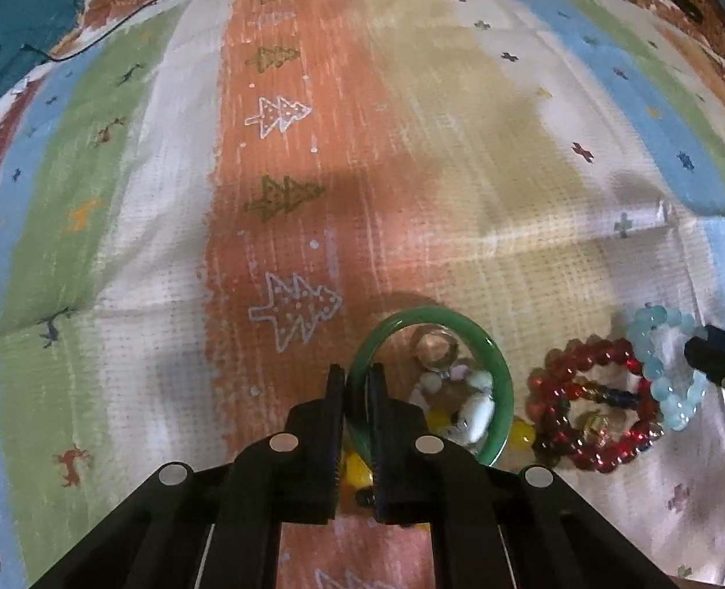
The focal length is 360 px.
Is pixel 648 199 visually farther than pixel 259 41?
No

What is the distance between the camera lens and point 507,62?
22.1cm

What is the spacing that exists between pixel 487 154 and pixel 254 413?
0.18 m

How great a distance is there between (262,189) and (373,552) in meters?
0.18

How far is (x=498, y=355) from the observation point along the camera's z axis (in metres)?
0.13

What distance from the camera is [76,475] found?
12.2 cm

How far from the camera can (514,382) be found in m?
0.15

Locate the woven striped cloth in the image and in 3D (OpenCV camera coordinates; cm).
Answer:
[176, 198], at (-10.7, -5.5, 17.9)

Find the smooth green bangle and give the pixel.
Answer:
(499, 366)

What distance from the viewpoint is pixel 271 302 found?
0.16 m

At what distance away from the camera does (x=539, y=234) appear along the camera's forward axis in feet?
0.55

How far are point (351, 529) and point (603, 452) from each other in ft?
0.40

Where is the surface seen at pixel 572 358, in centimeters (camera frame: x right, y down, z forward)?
(10.0, 3.1, 14.6)

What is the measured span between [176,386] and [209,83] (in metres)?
0.21

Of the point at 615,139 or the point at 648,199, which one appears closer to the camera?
the point at 648,199

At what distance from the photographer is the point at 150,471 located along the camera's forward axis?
0.416ft

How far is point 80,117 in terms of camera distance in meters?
0.22

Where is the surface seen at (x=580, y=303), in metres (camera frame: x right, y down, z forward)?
(0.111, 0.005, 0.156)
